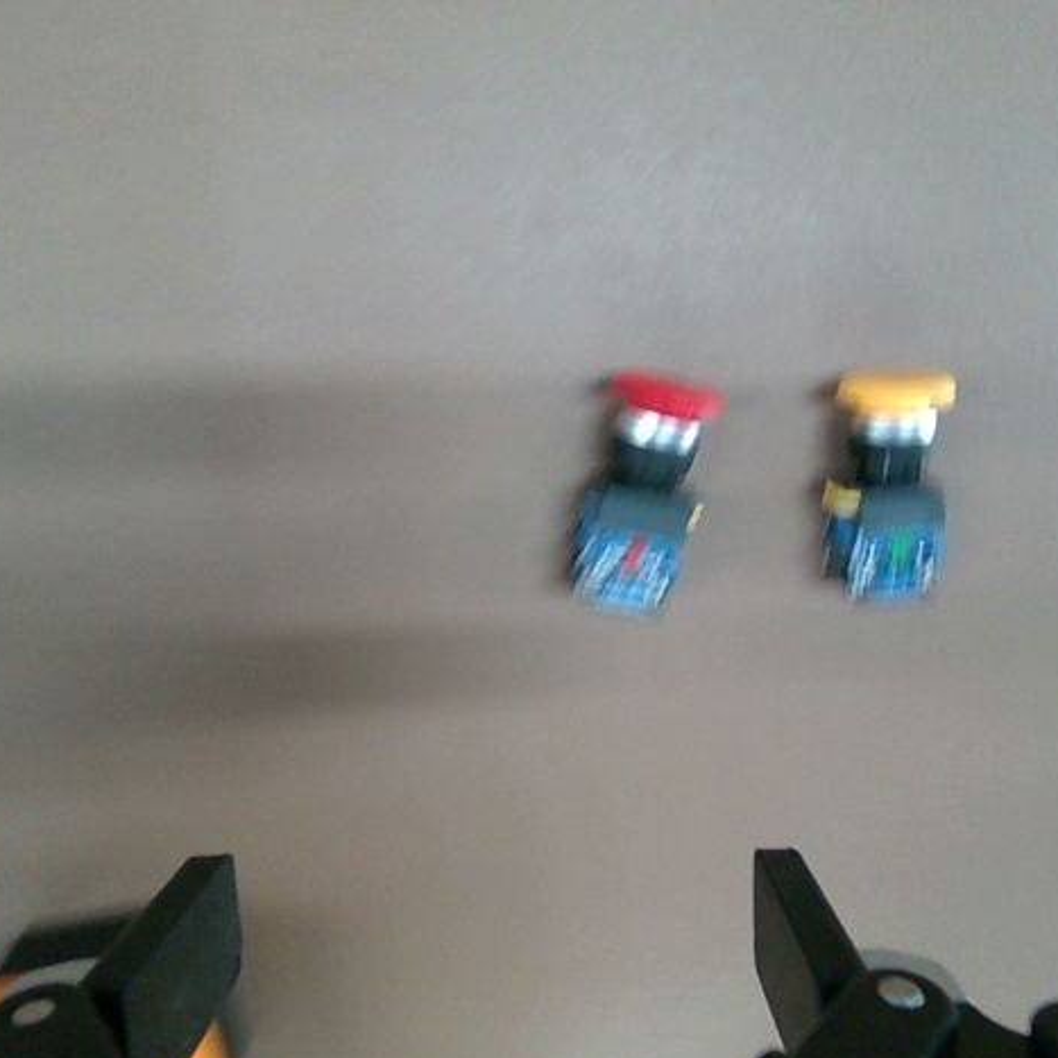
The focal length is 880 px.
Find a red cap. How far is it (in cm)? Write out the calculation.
Location: (646, 390)
Edge pixels: (613, 383), (721, 408)
Span in pixels = √((721 − 613)² + (408 − 383)²) = 111 px
True span ≈ 3.6 cm
Depth = focal length × true span ÷ span in pixels = 880 × 3.6 ÷ 111 = 28.5 cm
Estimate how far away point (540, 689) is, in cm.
32.6
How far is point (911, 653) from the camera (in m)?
0.341
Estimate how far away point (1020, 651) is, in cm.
34.6
